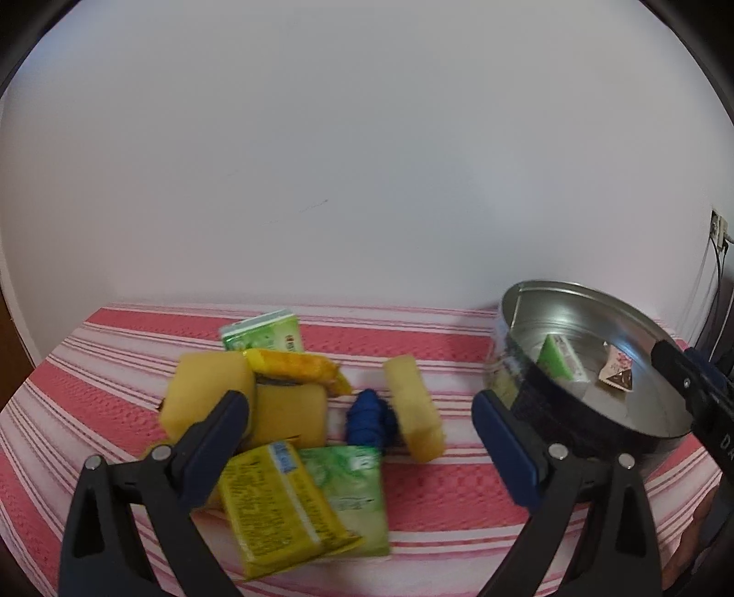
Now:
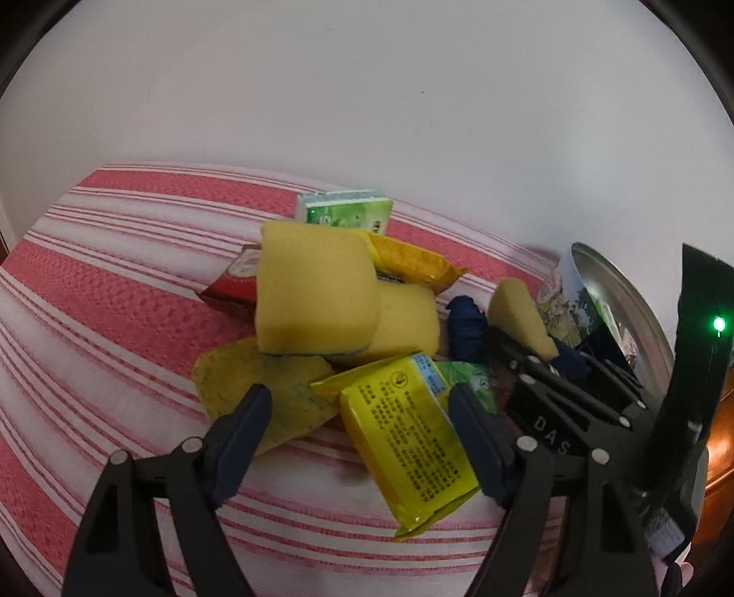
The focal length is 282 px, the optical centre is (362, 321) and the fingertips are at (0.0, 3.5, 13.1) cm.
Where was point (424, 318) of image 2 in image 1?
[307, 412]
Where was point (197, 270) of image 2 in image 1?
[165, 392]
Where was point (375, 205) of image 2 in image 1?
[281, 323]
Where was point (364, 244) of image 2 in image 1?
[249, 361]
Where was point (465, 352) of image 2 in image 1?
[361, 436]
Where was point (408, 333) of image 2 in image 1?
[290, 425]
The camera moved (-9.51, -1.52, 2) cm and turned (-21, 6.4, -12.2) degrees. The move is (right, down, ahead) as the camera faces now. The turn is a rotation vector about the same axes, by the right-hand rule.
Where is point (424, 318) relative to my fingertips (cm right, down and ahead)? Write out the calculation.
Same point in image 1: (307, 412)
Lens distortion: small
Without the rotation = (307, 412) rotated by (21, -6.4, 12.2) degrees = (269, 291)
Parallax in x = 269 − 424 = -155 px
Pixels from centre = 269 − 362 = -93 px
Depth = (focal length × move right − pixels from centre × move ahead) ÷ parallax = (282 × (-9.51) − (-93) × 2) ÷ (-155) = (-2681.82 − (-186)) ÷ (-155) = -2495.82 ÷ (-155) = 16.1 cm
Right of the camera = (x − centre x) × depth ÷ focal length = (424 − 362) × 16.1 ÷ 282 = 3.5 cm
Down from the camera = (y − centre y) × depth ÷ focal length = (318 − 321) × 16.1 ÷ 282 = -0.2 cm
From the fingertips = (right, down, depth) − fingertips = (3.5, -0.2, 16.1) − (0.0, 3.5, 13.1) = (3.5, -3.7, 3.0) cm
Would closing now pinch that exact spot? no
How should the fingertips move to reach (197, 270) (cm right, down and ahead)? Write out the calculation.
Same point in image 1: (165, 392)
Lens distortion: too large to triangulate
Depth ≈ 17.7 cm
Right of the camera ≈ -11.9 cm
Down from the camera ≈ -3.7 cm
From the fingertips = (right, down, depth) − fingertips = (-11.9, -3.7, 17.7) − (0.0, 3.5, 13.1) = (-11.9, -7.2, 4.6) cm
Would closing now pinch that exact spot? no
